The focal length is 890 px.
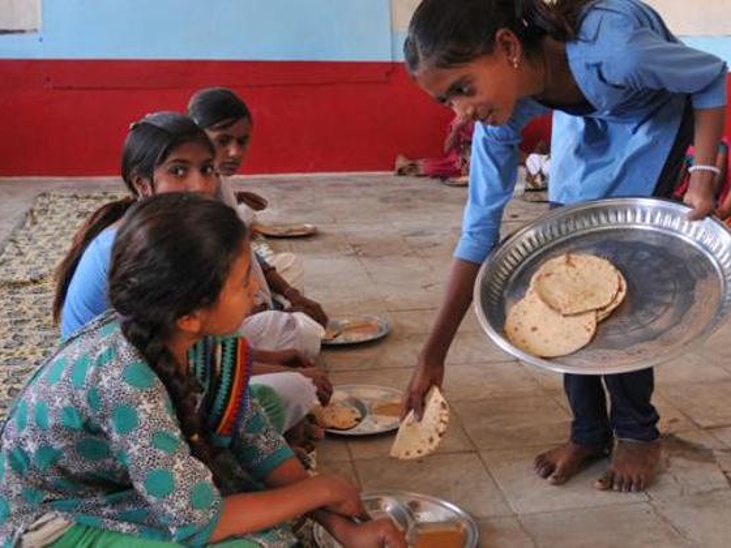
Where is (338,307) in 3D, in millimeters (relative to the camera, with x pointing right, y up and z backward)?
(-112, -139, -3704)

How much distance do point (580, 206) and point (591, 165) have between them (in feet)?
0.48

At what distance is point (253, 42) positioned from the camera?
6.83 m

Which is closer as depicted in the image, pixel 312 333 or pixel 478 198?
pixel 478 198

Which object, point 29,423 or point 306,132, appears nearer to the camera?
point 29,423

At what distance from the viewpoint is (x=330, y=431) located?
8.04 ft

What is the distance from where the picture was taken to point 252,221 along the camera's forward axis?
428 centimetres

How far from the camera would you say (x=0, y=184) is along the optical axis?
21.6 ft

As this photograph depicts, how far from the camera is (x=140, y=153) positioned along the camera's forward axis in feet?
7.18

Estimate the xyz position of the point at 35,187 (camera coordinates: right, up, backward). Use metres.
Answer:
(-2.43, 0.64, -6.52)

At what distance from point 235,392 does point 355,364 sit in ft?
4.83

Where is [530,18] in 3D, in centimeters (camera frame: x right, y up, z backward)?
(30, 46, -160)

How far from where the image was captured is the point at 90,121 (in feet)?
22.3

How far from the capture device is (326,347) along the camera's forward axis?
318 cm

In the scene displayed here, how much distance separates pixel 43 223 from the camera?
5.22m

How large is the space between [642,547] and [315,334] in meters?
1.21

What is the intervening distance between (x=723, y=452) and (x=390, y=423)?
0.88m

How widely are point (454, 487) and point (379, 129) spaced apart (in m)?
5.23

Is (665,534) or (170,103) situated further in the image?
(170,103)

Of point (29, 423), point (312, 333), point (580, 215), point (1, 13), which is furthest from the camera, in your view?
point (1, 13)

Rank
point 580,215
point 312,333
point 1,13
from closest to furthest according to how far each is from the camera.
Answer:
1. point 580,215
2. point 312,333
3. point 1,13

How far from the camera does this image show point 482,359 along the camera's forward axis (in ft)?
10.1

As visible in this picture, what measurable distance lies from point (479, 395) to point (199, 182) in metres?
1.13
